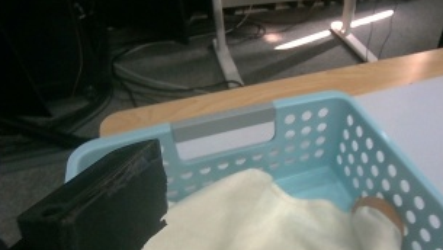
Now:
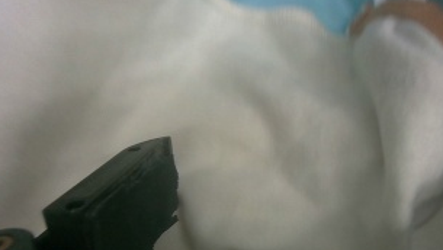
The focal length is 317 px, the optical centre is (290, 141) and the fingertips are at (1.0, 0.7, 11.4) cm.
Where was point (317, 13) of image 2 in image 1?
[333, 201]
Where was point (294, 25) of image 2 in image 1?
[321, 207]
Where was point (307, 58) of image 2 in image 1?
[329, 224]
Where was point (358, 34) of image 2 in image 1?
[354, 212]
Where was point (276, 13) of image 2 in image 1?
[312, 201]
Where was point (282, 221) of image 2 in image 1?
out of view
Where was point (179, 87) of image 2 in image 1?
[266, 238]
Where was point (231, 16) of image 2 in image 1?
[290, 203]
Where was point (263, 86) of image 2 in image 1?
[309, 238]
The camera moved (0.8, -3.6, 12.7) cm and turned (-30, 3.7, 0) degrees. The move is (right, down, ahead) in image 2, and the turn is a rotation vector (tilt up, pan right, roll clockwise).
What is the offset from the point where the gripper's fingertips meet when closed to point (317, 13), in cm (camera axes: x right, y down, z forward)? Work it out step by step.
Match in image 1: (333, 201)
Lens distortion: small
With the camera's turn undone = (333, 201) rotated by (30, -3.7, 0) degrees = (313, 30)
Parallax in y = 30 - 13 = 17 px
Pixels from centre = 30 - 141 = -111 px
Depth = (focal length · move down - pixels from centre · move ahead) / parallax = (317 · (-3.6) - (-111) · 12.7) / 17 = (-1141.2 - (-1409.7)) / 17 = 268.5 / 17 = 15.8 cm
Right of the camera = (x - centre x) · depth / focal length = (317 - 290) · 15.8 / 317 = 1.3 cm
Down from the camera = (y - centre y) · depth / focal length = (13 - 141) · 15.8 / 317 = -6.4 cm
Offset = (right, down, depth) - fingertips = (1.3, -6.4, 15.8) - (1.0, 0.7, 11.4) = (0.3, -7.1, 4.4) cm
Between the fingers? no
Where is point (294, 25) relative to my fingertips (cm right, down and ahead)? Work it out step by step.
Match in image 1: (321, 207)
Lens distortion: small, but the parallax is too slight for a reliable depth
Depth by eye ≈ 13.5 cm
Right of the camera = (x - centre x) · depth / focal length = (294 - 290) · 13.5 / 317 = 0.2 cm
Down from the camera = (y - centre y) · depth / focal length = (25 - 141) · 13.5 / 317 = -4.9 cm
Offset = (right, down, depth) - fingertips = (0.2, -4.9, 13.5) - (1.0, 0.7, 11.4) = (-0.8, -5.6, 2.1) cm
Between the fingers? no
